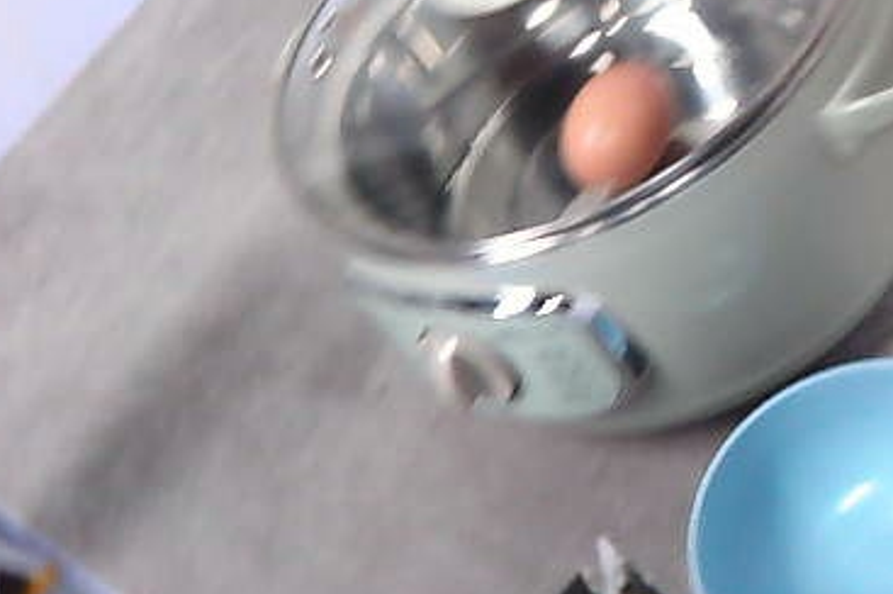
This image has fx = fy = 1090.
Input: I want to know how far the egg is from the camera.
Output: 43.9 cm.
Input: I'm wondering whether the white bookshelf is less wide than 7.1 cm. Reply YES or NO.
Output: I don't see the white bookshelf anywhere in the frame.
